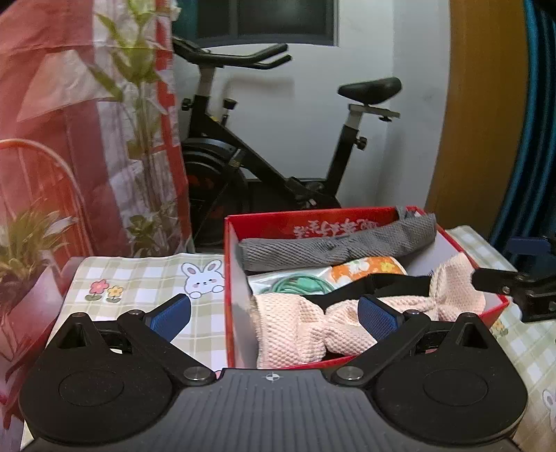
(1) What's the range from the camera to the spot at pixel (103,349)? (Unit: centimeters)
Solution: 6.1 cm.
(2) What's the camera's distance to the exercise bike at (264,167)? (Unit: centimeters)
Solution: 102.7 cm.
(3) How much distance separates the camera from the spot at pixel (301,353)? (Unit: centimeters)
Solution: 19.5 cm.
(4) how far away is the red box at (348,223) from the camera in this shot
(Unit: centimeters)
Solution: 37.7 cm.
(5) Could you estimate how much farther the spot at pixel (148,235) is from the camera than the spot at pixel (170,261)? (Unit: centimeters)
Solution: 26.7 cm.
